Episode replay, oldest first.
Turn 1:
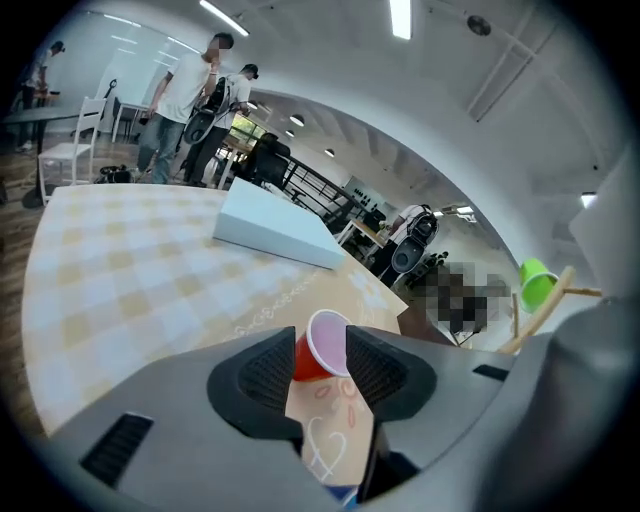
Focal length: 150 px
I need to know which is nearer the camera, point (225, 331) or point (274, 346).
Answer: point (274, 346)
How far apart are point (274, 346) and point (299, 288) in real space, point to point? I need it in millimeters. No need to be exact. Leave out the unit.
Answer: 228
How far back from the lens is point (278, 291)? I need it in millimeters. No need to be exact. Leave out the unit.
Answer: 255
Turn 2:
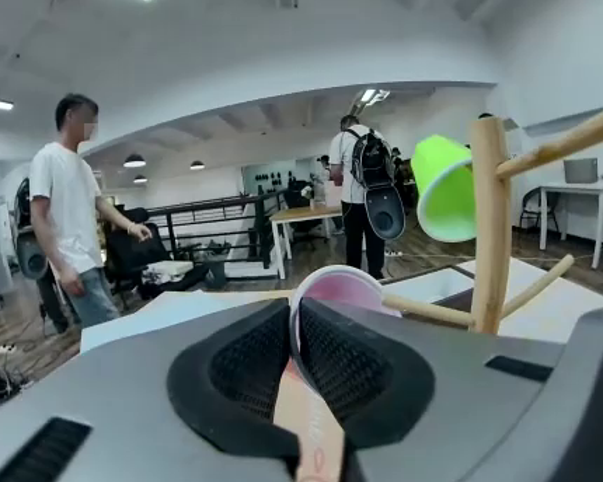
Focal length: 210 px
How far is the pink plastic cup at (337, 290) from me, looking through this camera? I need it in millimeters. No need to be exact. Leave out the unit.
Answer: 137
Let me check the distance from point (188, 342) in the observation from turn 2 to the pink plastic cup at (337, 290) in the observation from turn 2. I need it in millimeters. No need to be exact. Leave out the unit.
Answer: 92
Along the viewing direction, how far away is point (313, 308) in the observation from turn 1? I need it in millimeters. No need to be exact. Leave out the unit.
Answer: 275
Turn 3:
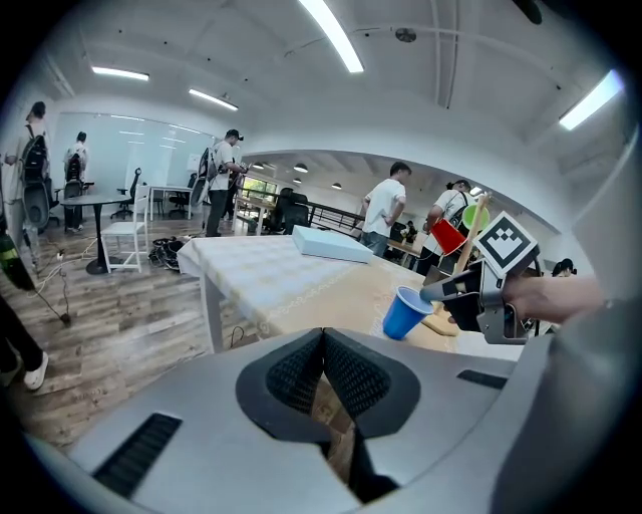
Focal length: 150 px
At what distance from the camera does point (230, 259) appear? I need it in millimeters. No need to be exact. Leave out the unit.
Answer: 362
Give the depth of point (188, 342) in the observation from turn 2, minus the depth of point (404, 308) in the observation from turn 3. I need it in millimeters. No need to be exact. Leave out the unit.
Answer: -150
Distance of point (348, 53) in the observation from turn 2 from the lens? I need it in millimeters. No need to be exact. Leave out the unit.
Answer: 2058
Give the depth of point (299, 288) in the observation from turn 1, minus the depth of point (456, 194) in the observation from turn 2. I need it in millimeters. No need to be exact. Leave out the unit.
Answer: 157
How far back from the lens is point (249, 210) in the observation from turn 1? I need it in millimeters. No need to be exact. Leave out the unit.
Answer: 290
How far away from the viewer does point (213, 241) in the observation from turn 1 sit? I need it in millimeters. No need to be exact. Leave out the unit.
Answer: 245
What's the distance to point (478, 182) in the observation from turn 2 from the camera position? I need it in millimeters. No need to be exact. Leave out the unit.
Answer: 102
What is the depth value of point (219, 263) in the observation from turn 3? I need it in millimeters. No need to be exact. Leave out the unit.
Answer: 325
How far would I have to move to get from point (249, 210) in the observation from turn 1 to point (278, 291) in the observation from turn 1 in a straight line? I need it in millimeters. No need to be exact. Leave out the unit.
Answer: 175
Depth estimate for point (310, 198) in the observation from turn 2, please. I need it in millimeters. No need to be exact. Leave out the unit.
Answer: 2670
